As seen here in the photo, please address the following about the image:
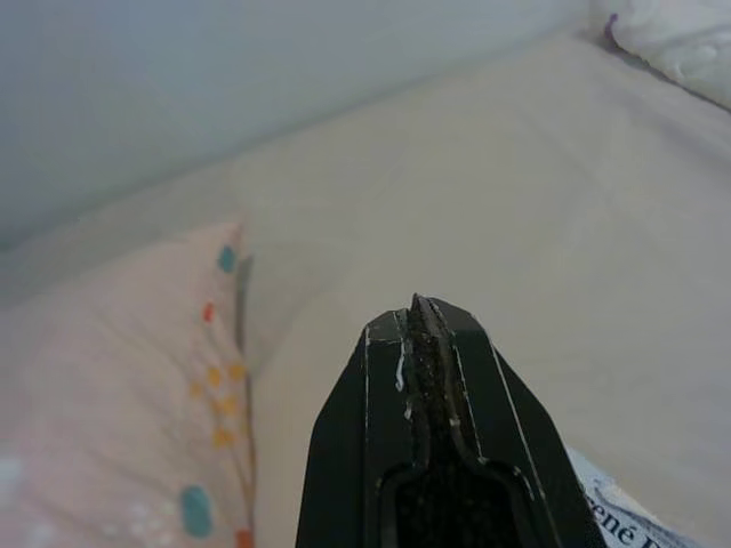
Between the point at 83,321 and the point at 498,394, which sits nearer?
the point at 498,394

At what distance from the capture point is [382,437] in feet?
0.211

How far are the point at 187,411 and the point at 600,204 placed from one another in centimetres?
42.7

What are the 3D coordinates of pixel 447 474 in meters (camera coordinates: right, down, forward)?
(0.010, 0.027, 0.064)

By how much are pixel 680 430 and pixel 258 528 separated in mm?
314

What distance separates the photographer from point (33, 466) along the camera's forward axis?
25.9cm

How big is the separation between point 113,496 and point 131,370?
8.7 cm

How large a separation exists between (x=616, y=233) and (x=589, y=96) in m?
0.255

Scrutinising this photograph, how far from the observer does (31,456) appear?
263 mm

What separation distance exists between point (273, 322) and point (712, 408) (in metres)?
0.382

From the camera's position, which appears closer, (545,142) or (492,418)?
(492,418)

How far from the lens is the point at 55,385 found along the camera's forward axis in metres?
0.301

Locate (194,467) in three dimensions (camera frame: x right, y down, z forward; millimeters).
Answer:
(-113, 124, 301)

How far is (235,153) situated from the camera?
2.719ft

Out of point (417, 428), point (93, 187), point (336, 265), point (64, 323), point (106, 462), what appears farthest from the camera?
point (93, 187)

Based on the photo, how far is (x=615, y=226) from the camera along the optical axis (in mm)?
454

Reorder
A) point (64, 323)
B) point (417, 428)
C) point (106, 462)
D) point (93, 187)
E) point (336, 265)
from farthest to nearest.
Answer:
point (93, 187) → point (336, 265) → point (64, 323) → point (106, 462) → point (417, 428)

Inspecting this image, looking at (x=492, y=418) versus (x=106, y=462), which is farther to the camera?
(x=106, y=462)

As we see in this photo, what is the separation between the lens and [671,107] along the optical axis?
542 millimetres

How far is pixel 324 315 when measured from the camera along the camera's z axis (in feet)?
1.571

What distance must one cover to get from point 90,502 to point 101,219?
2.250 feet

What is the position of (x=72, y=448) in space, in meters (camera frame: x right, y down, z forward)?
(-0.173, 0.100, 0.270)

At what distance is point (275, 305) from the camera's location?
50.9 cm
